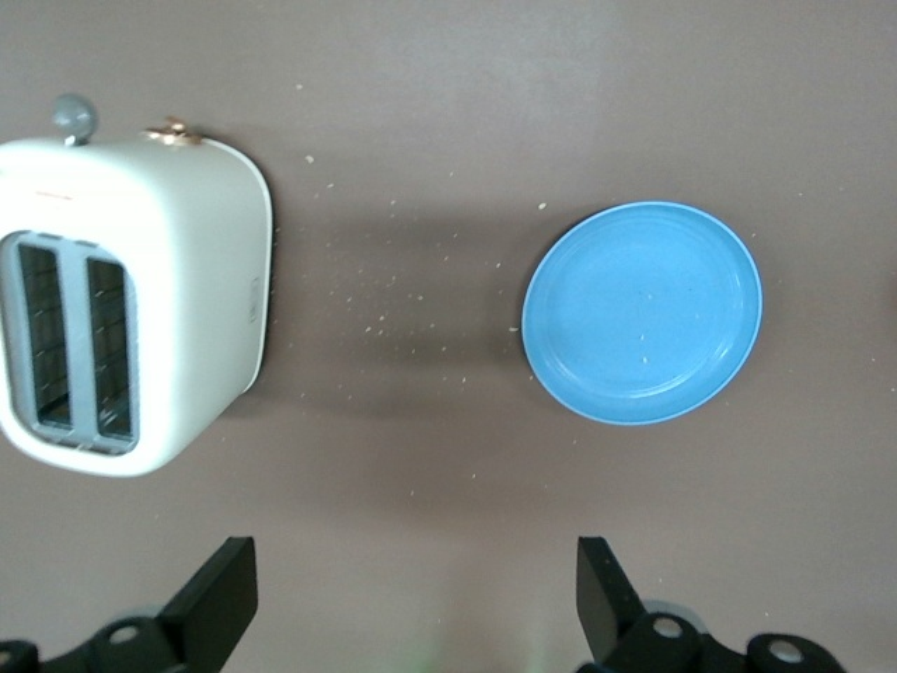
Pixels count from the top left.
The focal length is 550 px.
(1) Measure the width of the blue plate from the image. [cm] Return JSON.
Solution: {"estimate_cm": 20.1}
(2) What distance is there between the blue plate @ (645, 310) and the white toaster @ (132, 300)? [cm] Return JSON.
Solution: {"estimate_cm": 39.1}
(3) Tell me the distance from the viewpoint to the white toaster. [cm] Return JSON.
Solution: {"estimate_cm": 33.0}
